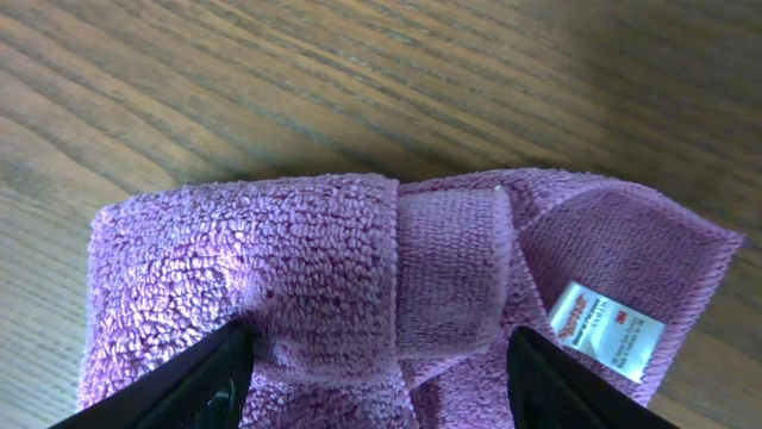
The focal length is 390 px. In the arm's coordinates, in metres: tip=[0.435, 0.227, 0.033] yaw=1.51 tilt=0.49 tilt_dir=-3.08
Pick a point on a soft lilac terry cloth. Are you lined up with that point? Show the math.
Soft lilac terry cloth: pixel (387, 275)
Where the gripper would land: (377, 352)
Offset right in the picture ~ 0.003 m
Offset up in the picture ~ 0.019 m
Picture right, in the arm's axes = (cos(yaw), sin(yaw)) = (cos(1.51), sin(1.51)) = (0.061, 0.998)
Picture up, in the arm's axes = (-sin(yaw), cos(yaw)) = (-0.998, 0.061)
Move = offset right * picture right + offset up * picture up = 0.003 * (0.061, 0.998) + 0.019 * (-0.998, 0.061) = (-0.019, 0.004) m
Goal = tip + move = (0.435, 0.227) + (-0.019, 0.004) = (0.416, 0.231) m
Distance to move = sqrt((-0.019)**2 + 0.004**2) = 0.019 m
Lined up (within 0.02 m)? 0.019 < 0.02, so yes
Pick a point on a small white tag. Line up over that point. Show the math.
Small white tag: pixel (601, 328)
Where the gripper would land: (377, 352)
Offset right in the picture ~ 0.068 m
Offset up in the picture ~ 0.000 m
Picture right, in the arm's axes = (cos(yaw), sin(yaw)) = (cos(1.51), sin(1.51)) = (0.061, 0.998)
Picture up, in the arm's axes = (-sin(yaw), cos(yaw)) = (-0.998, 0.061)
Move = offset right * picture right + offset up * picture up = 0.068 * (0.061, 0.998) + 0.000 * (-0.998, 0.061) = (0.004, 0.068) m
Goal = tip + move = (0.435, 0.227) + (0.004, 0.068) = (0.439, 0.295) m
Distance to move = sqrt(0.004**2 + 0.068**2) = 0.068 m
Lined up before the move (within 0.02 m)? 0.068 >= 0.02, so no
